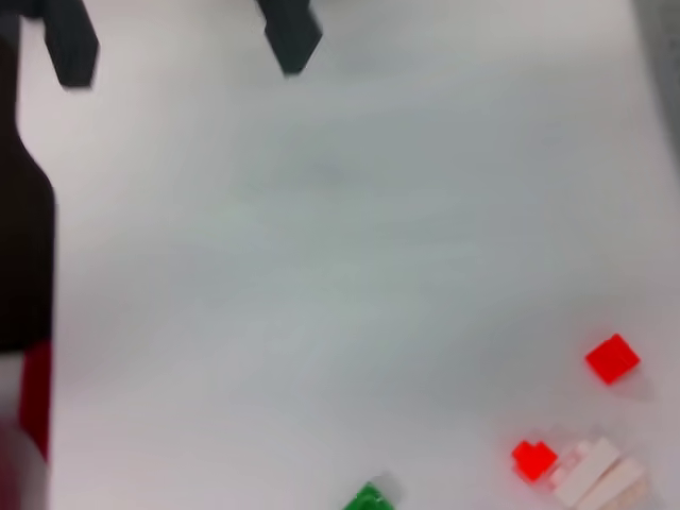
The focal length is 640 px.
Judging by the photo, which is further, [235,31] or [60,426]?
[235,31]

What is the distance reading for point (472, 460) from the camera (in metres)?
0.290

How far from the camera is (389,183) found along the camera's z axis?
345 mm

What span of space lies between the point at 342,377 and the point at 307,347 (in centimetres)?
2.3

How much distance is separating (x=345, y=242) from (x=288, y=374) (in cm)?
7.4

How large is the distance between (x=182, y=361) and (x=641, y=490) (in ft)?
0.706

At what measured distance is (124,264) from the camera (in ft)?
1.117

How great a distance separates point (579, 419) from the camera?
0.293m

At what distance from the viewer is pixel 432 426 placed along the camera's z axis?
0.974 ft

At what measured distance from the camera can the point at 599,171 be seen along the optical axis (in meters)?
0.336

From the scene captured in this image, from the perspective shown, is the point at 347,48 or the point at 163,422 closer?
the point at 163,422

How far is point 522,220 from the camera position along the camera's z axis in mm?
330

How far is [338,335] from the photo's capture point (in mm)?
316

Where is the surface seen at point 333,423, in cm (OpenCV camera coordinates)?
(-0.6, 7.7, 30.1)

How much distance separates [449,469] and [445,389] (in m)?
0.035

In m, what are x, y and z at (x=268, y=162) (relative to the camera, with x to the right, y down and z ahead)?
(-0.044, -0.053, 0.357)

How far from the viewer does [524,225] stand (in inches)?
12.96

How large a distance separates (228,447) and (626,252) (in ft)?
0.700

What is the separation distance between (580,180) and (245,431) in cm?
21.0

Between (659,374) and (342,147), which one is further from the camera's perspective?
(342,147)

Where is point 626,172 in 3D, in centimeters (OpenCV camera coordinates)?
(14.4, -4.4, 33.5)
